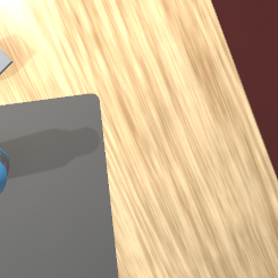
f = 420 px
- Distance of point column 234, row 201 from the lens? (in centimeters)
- Roughly 59.1 centimeters.
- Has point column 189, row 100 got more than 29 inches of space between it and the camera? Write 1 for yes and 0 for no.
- 0
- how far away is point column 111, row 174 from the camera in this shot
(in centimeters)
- Roughly 54.3 centimeters.
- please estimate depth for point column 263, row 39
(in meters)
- Roughly 1.543 meters.
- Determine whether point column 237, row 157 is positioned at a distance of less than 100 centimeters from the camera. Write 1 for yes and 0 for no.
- 1
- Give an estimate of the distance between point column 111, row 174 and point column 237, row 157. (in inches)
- Roughly 6.5 inches.
